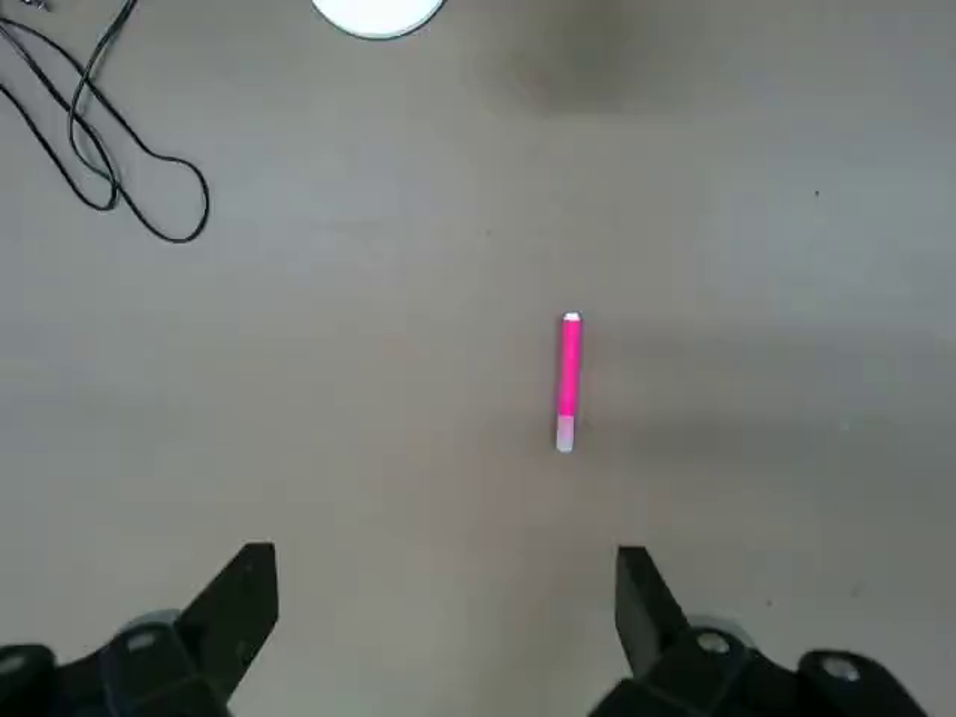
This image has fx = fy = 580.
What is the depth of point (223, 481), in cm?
58.4
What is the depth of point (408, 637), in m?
0.605
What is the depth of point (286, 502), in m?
0.585
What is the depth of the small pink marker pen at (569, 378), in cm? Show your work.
Actual size: about 13.2 cm
Edge pixels: (565, 452), (573, 313)
Size in the image = sqrt((573 - 565)^2 + (452 - 313)^2) = 139 px
Distance = focal length * actual size / size in the image = 580 * 13.2 / 139 = 55.1 cm
